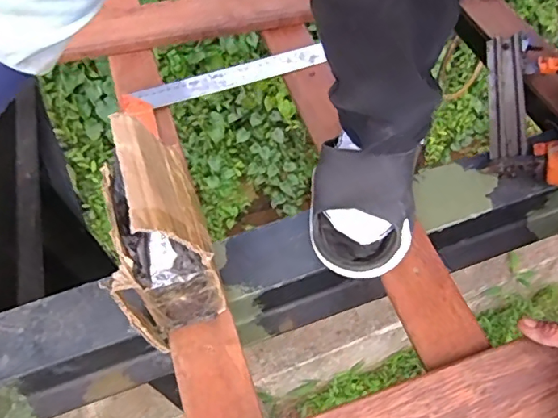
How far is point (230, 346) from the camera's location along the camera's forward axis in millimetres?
472

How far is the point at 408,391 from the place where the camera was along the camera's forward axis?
410mm

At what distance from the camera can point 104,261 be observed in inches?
44.40

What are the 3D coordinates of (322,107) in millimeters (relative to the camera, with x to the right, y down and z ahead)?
(57, -133, 641)

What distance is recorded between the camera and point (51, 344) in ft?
1.671

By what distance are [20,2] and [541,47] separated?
581 mm

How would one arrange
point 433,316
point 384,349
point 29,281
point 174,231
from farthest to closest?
point 384,349 > point 29,281 > point 433,316 > point 174,231

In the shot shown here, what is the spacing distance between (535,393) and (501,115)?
12.94 inches

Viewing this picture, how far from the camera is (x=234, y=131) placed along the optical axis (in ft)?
8.684

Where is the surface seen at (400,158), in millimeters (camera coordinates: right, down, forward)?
(125, -52, 498)

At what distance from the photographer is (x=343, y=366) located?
2.643m

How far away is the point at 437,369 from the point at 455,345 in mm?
36

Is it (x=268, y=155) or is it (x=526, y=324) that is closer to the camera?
(x=526, y=324)

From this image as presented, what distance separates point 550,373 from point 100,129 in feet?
7.423

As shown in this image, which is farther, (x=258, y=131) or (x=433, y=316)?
(x=258, y=131)

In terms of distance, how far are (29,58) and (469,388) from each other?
16.64 inches

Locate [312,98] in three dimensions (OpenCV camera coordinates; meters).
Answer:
(0.044, -0.146, 0.651)

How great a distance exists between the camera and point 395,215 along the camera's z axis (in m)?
0.492

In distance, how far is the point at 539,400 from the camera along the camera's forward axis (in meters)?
0.393

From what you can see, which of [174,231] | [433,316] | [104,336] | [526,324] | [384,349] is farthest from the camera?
[384,349]

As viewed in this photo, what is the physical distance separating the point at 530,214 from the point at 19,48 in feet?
2.133

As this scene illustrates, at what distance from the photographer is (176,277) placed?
404 millimetres

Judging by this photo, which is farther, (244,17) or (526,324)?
(244,17)
